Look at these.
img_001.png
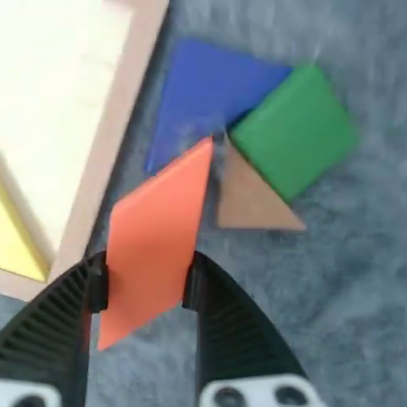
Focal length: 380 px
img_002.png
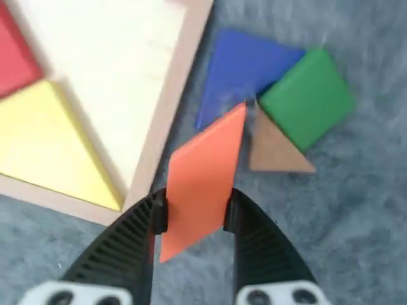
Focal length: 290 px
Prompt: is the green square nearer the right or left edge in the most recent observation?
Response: right

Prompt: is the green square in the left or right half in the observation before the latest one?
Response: right

